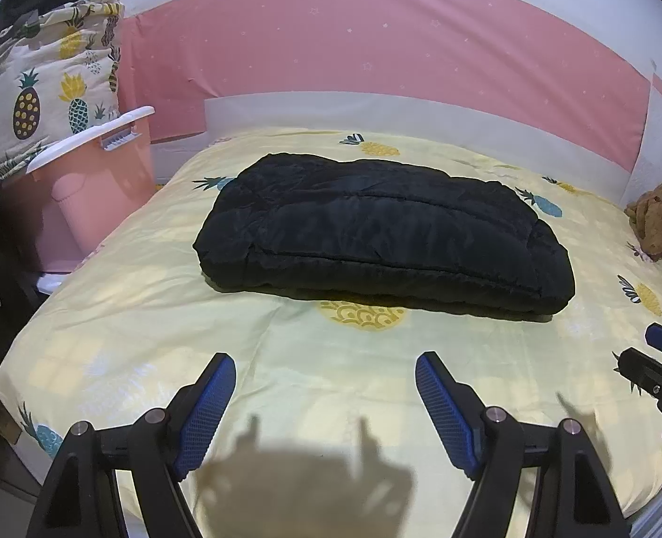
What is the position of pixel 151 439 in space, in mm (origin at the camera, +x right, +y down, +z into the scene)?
(-50, 47, 59)

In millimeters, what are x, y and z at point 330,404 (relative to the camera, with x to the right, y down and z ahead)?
(0, 115, 228)

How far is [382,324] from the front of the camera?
312mm

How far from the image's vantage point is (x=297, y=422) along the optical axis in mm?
212

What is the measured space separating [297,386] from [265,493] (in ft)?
0.327

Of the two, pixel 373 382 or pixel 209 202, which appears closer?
pixel 373 382

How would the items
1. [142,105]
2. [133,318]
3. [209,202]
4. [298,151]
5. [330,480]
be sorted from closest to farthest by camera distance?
[330,480], [133,318], [209,202], [298,151], [142,105]

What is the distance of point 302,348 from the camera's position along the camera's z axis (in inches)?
10.78

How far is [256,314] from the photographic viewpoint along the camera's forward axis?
30.0cm

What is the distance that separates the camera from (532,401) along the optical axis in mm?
228

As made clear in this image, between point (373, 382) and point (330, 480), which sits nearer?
point (330, 480)

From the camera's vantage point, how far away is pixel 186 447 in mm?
63

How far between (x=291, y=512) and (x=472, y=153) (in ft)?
3.281

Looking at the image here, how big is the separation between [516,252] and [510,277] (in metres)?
0.033

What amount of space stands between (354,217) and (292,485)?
25.0 centimetres

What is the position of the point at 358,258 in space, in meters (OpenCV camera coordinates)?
(0.027, -0.011, 0.286)

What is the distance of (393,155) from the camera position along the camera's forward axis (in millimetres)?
759

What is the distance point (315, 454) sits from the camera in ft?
0.629

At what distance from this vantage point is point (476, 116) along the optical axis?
2.473 feet

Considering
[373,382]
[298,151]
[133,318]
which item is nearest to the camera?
[373,382]

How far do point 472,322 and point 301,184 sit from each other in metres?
0.270

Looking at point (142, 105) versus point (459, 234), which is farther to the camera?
point (142, 105)

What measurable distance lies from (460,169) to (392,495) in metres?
0.811
